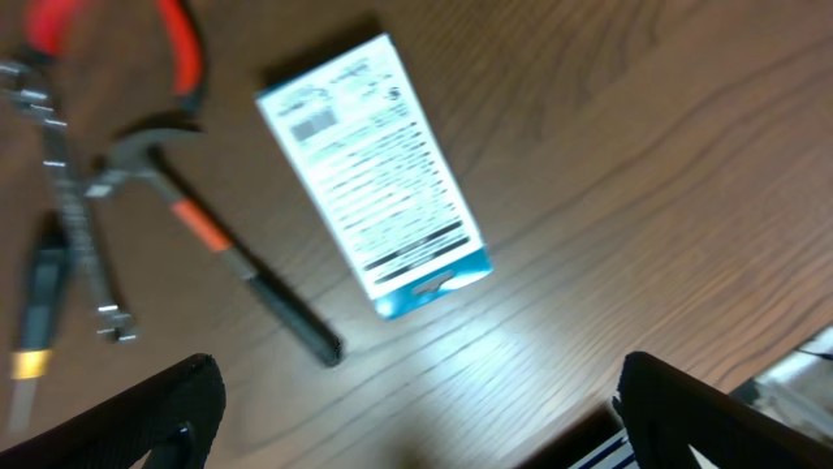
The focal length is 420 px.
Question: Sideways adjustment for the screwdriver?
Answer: 209 millimetres to the left

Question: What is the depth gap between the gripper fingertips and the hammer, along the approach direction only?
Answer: 154 millimetres

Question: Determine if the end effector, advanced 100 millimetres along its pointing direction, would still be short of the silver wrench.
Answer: yep

